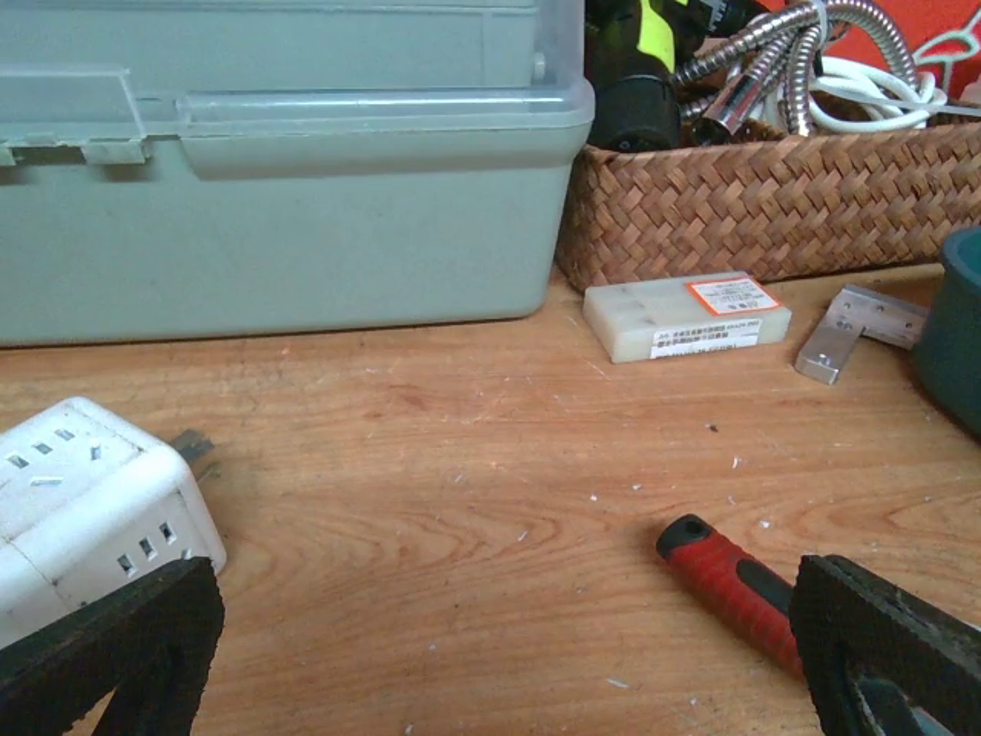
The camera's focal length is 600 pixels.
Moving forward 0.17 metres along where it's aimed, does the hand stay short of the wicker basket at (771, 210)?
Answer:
Yes
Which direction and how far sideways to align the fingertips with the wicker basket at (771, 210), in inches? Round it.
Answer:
Right 6 inches
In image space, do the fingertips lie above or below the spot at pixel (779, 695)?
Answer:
Above
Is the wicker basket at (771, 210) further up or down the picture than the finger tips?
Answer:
Up
